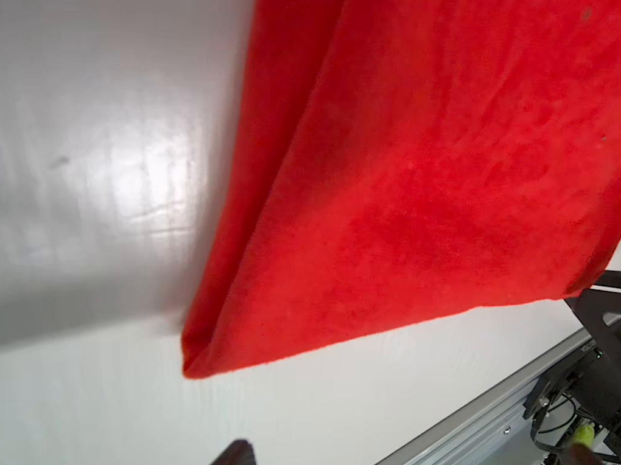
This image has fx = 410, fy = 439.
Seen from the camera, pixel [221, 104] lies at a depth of 9.4 cm.
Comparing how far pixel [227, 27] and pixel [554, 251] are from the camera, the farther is pixel [554, 251].
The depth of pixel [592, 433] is 40.9 cm.
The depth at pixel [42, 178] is 8.7 cm.
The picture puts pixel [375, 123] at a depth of 10.3 cm.
